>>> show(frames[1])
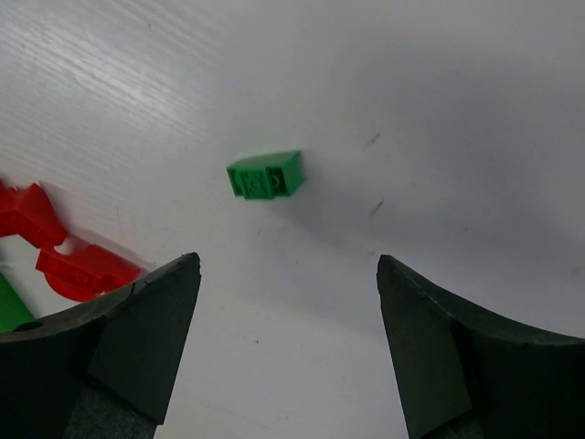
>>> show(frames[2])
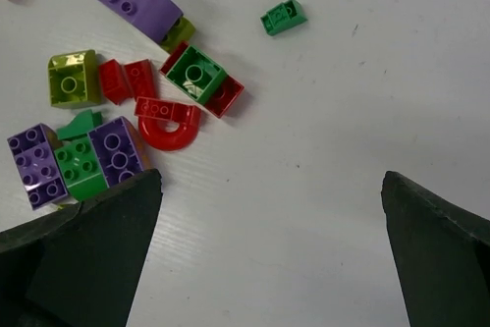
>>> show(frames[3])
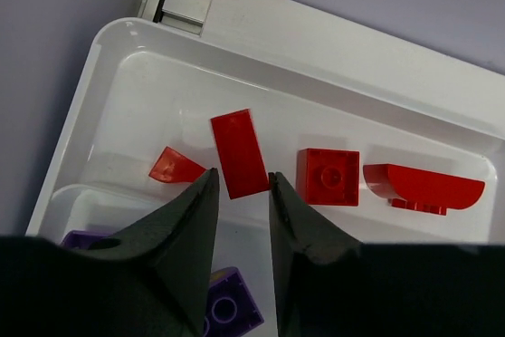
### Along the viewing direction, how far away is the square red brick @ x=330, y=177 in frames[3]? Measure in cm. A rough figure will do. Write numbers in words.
Twenty-one centimetres

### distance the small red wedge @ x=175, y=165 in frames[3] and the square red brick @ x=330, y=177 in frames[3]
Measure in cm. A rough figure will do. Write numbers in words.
Nine centimetres

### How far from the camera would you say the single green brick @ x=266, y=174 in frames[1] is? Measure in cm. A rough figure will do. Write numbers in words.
Sixteen centimetres

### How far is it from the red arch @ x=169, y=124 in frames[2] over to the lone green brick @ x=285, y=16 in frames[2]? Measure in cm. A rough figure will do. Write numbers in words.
Thirteen centimetres

